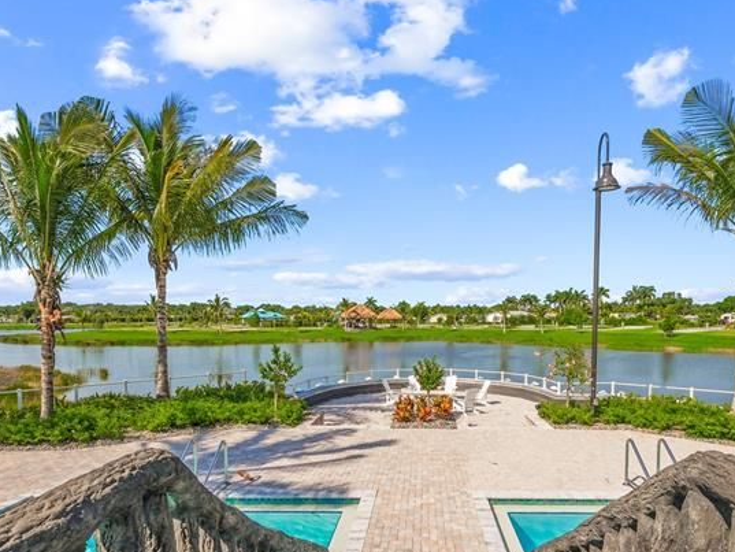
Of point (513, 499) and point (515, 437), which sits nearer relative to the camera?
point (513, 499)

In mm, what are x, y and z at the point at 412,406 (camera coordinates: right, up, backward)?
(1302, -3677, -15059)

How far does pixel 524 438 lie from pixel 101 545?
1273cm

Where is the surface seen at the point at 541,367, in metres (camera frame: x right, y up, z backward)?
(11.15, -5.99, -34.25)

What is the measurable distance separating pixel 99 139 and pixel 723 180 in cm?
1400

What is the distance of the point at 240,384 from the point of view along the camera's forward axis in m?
17.5

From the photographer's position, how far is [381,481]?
9.71 meters

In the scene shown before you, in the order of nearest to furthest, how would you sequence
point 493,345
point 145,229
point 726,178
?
point 726,178
point 145,229
point 493,345

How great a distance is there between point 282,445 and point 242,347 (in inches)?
1783

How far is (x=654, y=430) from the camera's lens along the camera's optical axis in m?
12.9

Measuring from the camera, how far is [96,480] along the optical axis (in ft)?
4.51

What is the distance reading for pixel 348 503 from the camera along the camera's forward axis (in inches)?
348

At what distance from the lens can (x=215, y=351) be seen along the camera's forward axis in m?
52.1

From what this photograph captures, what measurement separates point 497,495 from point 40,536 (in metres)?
8.79

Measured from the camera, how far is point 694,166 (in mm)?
12873

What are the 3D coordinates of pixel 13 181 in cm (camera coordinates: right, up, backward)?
(-759, 189, -1322)

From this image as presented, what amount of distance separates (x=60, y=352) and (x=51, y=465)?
49344mm

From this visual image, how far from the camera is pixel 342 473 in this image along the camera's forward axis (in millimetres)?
10237

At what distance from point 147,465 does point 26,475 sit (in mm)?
10560

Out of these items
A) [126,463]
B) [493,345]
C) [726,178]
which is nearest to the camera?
[126,463]

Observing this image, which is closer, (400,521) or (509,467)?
(400,521)

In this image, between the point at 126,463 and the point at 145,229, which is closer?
the point at 126,463

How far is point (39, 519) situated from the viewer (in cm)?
111
